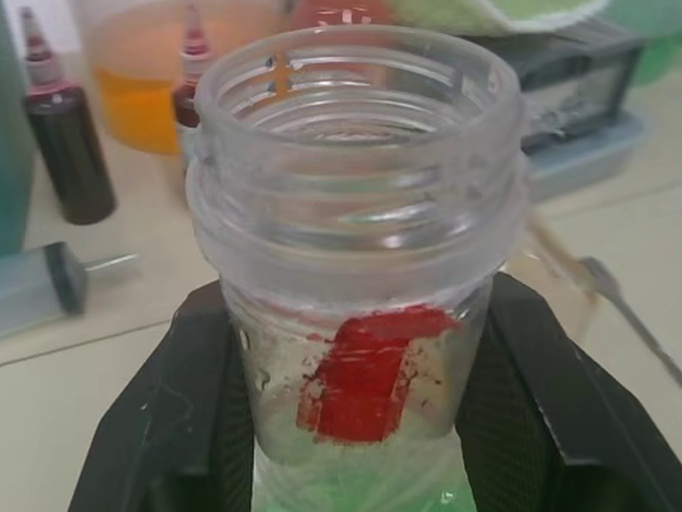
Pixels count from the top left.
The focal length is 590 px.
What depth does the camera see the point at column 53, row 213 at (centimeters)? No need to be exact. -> 38 centimeters, roughly.
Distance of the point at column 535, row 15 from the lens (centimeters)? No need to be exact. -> Somewhere near 35 centimeters.
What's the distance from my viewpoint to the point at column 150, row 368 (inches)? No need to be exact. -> That's 3 inches.
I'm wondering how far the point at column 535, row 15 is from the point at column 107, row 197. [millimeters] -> The distance is about 288 millimeters.
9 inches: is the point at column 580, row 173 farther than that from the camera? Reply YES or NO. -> YES
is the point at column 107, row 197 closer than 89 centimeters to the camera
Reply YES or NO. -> YES
